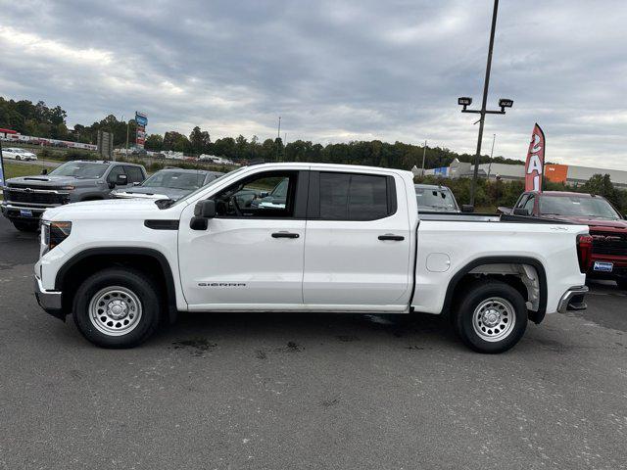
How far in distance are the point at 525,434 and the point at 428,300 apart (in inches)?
66.4

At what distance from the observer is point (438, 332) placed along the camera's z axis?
5.86 metres

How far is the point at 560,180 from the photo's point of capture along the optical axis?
68812mm

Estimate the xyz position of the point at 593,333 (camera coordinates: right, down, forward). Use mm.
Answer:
(3592, 1264, 6242)

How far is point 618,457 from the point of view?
3.25 meters

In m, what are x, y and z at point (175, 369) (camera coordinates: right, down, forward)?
(-1.24, 1.21, 4.37)

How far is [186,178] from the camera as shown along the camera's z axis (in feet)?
38.7

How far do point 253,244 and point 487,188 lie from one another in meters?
33.3

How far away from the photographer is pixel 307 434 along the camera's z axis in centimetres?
337

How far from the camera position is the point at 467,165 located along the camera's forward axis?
76.7m

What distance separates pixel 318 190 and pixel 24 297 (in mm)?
4348

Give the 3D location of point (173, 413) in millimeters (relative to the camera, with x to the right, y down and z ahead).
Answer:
(-1027, 1315, 3576)

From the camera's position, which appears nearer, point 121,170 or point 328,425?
point 328,425

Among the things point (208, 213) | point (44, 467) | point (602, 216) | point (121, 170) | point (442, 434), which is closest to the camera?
point (44, 467)

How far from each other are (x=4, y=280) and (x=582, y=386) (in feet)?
25.0

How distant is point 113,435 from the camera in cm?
323

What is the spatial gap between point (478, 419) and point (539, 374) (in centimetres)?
135

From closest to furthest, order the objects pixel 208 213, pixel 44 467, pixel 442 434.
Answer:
pixel 44 467
pixel 442 434
pixel 208 213

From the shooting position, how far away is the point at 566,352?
17.8 feet

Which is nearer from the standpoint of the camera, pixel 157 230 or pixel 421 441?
pixel 421 441

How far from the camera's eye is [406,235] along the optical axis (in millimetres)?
4863

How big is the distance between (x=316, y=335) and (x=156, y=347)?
173 centimetres

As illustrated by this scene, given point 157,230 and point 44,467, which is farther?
point 157,230
